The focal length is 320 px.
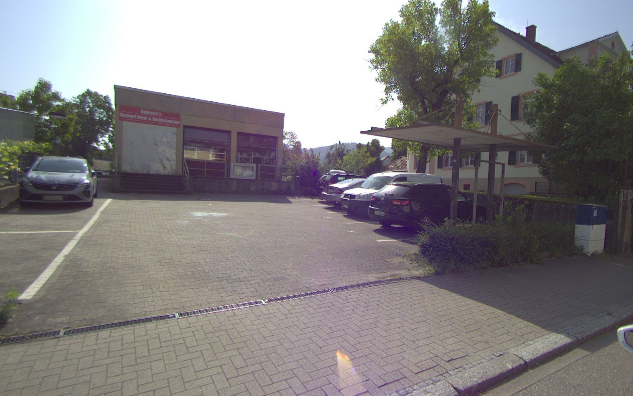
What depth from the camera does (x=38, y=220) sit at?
7.15m

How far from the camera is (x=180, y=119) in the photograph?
1895 centimetres

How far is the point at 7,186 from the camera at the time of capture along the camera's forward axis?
9.64 metres

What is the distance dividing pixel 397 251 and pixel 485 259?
1.64 m

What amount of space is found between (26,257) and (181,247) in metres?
2.15

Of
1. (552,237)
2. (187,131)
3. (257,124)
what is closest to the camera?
(552,237)

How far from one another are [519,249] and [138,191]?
14.0 metres

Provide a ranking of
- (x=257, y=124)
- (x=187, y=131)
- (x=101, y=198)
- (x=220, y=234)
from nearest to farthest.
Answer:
(x=220, y=234) → (x=101, y=198) → (x=257, y=124) → (x=187, y=131)

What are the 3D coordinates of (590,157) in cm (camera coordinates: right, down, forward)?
(837, -128, 1000)

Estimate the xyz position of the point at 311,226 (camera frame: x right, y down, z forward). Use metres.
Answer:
(-0.21, 0.68, 8.75)

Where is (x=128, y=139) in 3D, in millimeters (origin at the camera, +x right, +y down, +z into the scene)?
(-10406, -3207, 17706)

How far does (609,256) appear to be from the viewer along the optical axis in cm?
728

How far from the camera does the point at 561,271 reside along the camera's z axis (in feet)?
19.2

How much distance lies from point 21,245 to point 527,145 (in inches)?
471

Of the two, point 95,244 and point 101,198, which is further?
point 101,198

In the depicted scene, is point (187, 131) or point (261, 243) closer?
point (261, 243)

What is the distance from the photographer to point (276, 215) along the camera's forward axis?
34.2 feet

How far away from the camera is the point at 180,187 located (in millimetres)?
15829

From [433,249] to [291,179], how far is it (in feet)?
49.5

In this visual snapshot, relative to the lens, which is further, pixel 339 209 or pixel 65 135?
pixel 65 135

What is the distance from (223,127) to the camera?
20452 mm

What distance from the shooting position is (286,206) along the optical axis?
12542 mm

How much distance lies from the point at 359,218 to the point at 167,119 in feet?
44.9
